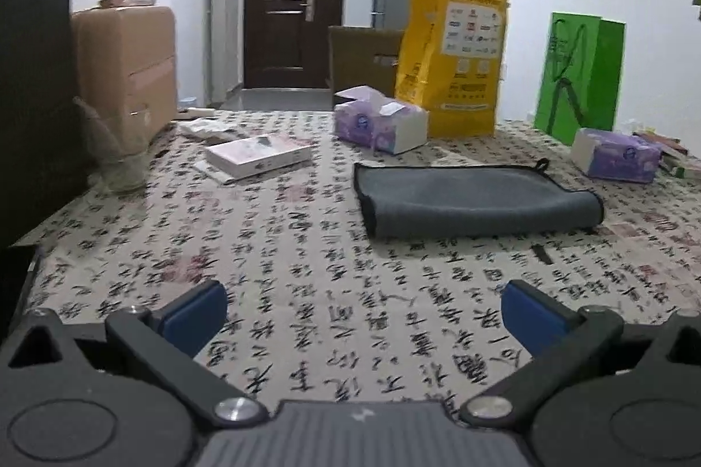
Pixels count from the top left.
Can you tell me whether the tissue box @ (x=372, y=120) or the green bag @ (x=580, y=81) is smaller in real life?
the tissue box
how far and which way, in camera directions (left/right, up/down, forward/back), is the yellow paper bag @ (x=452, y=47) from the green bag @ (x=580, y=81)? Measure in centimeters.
left by 27.1 centimetres / up by 3.2 centimetres / back by 5.3 centimetres
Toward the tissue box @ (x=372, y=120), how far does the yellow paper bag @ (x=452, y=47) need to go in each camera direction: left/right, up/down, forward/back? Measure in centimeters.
left by 13.7 centimetres / down by 13.0 centimetres / back by 2.3 centimetres
